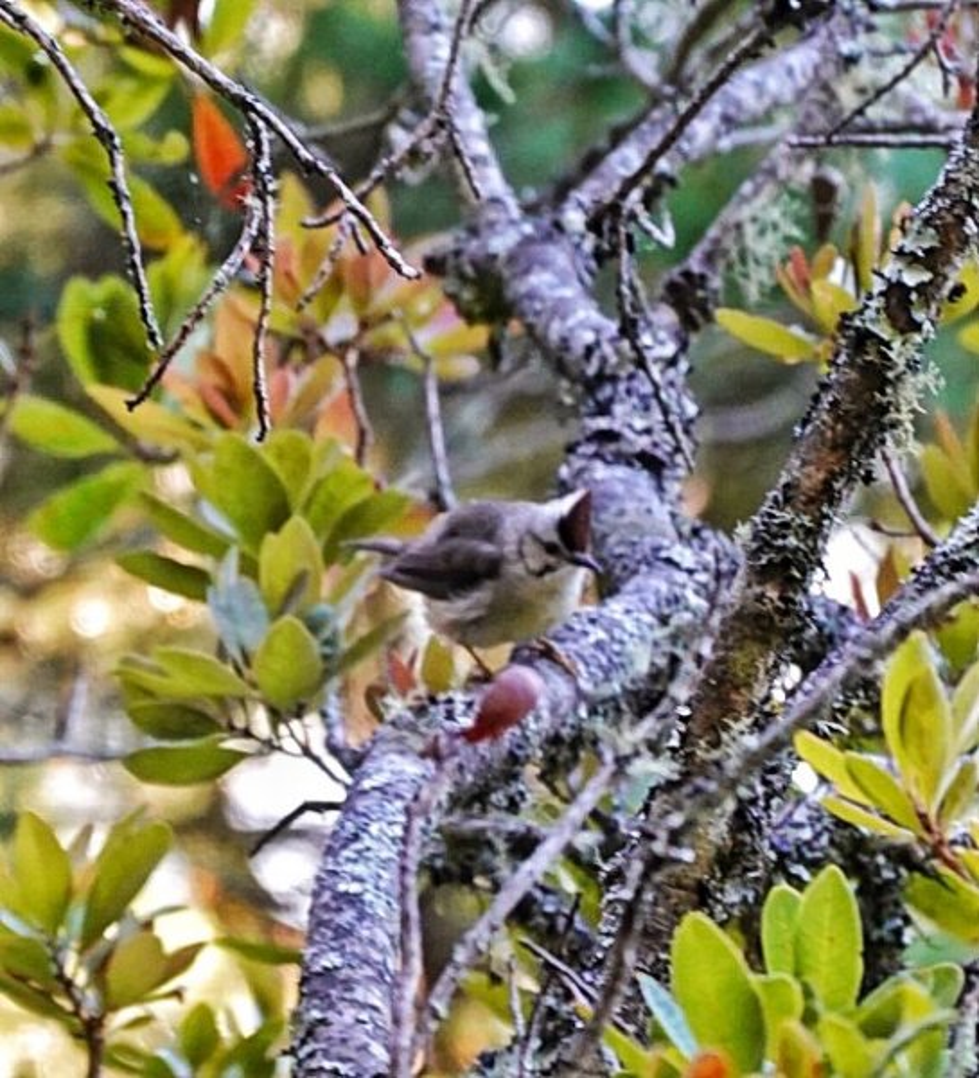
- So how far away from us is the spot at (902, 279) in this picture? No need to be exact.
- That's 788mm.
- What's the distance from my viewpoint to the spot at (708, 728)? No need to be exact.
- Somewhere near 781mm.
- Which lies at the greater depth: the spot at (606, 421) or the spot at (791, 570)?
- the spot at (606, 421)
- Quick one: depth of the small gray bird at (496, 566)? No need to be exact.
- Its depth is about 1238mm.
